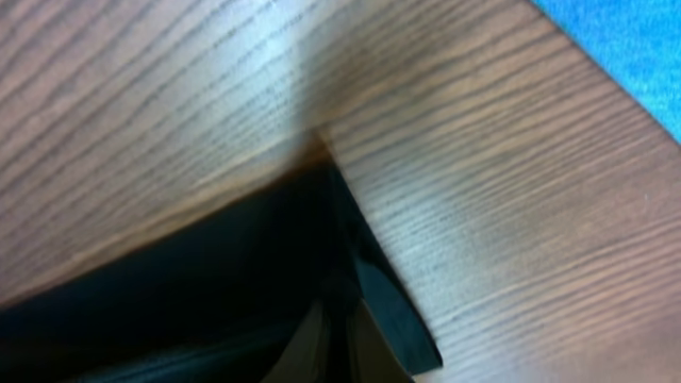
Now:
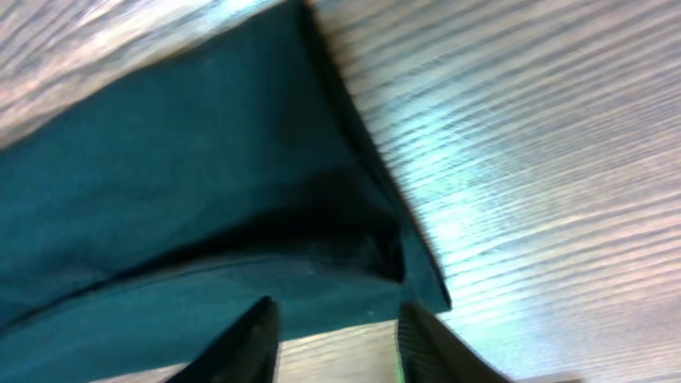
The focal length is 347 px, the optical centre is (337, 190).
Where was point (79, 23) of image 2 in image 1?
[191, 187]
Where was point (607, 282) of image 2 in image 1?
[559, 333]
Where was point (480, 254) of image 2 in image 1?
[457, 318]
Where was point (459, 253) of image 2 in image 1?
[441, 318]
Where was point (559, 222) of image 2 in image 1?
[507, 288]
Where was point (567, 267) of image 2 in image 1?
[525, 323]
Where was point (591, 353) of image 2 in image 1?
out of view
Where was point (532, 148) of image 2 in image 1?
[474, 238]
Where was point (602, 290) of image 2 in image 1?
[558, 341]
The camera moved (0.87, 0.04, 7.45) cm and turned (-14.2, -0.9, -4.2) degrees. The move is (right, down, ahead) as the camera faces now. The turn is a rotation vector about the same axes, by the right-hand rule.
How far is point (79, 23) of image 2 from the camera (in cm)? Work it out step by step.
In image 1: (191, 187)
Lens distortion: small
Without the rotation = (191, 187) rotated by (14.2, 0.9, 4.2) degrees = (196, 88)
Parallax in x = 196 - 79 = 117 px
Pixels from centre = 196 - 337 = -141 px
Depth = (focal length * move right - pixels from centre * move ahead) / parallax = (347 * 0.87 - (-141) * 7.45) / 117 = (301.89 - (-1050.45)) / 117 = 1352.34 / 117 = 11.6 cm
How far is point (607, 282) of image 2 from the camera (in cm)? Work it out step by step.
In image 1: (559, 333)
Lens distortion: small
Without the rotation = (559, 333) rotated by (14.2, 0.9, 4.2) degrees = (543, 256)
Parallax in x = 543 - 607 = -64 px
Pixels from centre = 543 - 337 = 206 px
Depth = (focal length * move right - pixels from centre * move ahead) / parallax = (347 * 0.87 - 206 * 7.45) / (-64) = (301.89 - 1534.7) / (-64) = -1232.81 / (-64) = 19.3 cm
